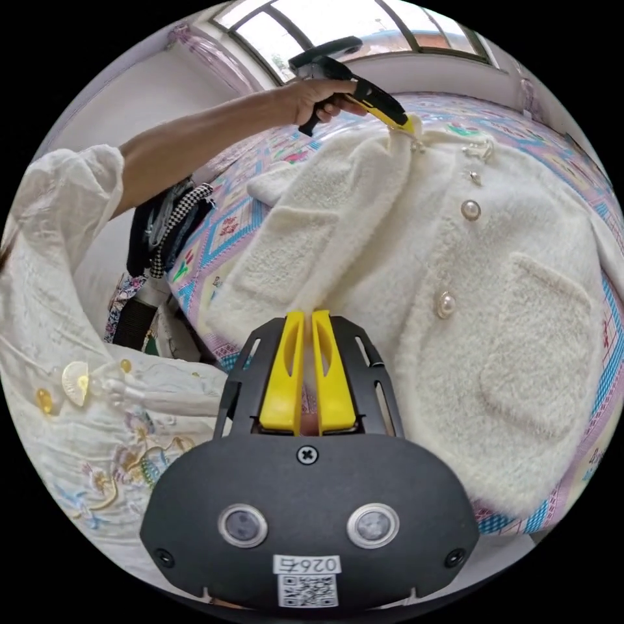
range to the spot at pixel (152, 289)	1699 mm
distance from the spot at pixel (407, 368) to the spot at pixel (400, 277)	83 mm
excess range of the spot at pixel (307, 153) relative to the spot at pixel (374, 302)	350 mm
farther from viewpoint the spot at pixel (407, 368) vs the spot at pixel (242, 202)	The spot at pixel (242, 202)
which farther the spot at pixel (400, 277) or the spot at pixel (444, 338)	The spot at pixel (400, 277)
